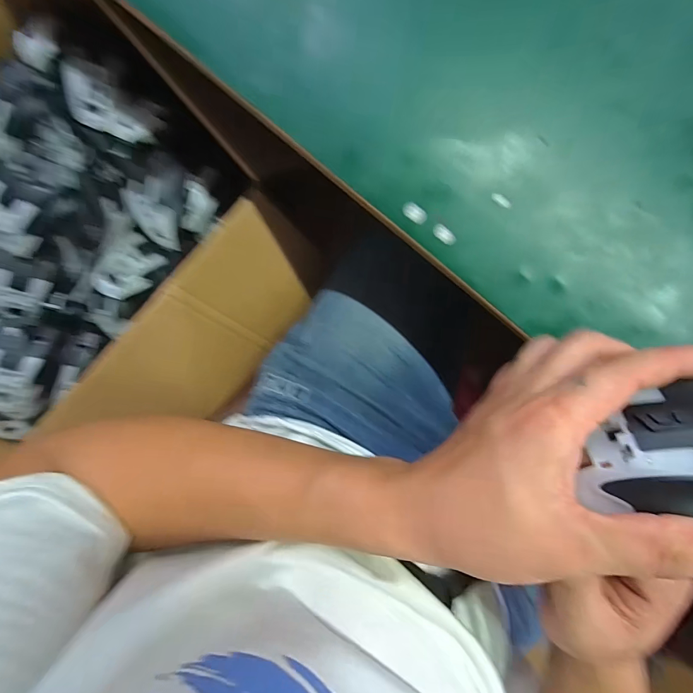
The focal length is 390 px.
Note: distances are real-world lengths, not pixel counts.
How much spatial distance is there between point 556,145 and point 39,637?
38.1 centimetres

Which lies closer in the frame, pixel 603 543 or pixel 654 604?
pixel 603 543

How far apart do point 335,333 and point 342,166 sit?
0.624 feet

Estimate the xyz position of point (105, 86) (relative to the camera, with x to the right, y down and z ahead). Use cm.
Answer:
(-27.3, -29.5, 44.4)

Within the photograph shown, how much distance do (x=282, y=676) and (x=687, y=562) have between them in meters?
0.18

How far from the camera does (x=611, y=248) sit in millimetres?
268

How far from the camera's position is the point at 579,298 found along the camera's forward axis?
10.93 inches

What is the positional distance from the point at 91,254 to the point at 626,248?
1.754 ft

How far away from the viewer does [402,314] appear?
0.50 m

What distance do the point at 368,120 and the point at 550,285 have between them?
0.18 metres

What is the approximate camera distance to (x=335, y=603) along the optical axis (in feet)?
0.83

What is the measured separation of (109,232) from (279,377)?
0.874 feet

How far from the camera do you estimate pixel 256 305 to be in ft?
1.56

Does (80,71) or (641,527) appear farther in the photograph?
(80,71)

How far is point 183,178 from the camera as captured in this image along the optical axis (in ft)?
1.51

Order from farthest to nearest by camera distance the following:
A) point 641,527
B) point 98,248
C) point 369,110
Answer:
point 98,248 → point 369,110 → point 641,527

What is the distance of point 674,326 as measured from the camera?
10.70 inches

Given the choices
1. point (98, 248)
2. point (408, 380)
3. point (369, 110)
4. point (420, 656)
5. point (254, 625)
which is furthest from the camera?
point (98, 248)

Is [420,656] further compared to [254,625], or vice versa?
[420,656]

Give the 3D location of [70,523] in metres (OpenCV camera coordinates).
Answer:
(-0.136, 0.087, 0.192)

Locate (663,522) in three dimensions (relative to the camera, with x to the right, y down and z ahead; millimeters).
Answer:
(128, 71, 158)

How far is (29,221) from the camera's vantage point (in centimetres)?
41.8

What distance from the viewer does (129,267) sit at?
1.615 ft
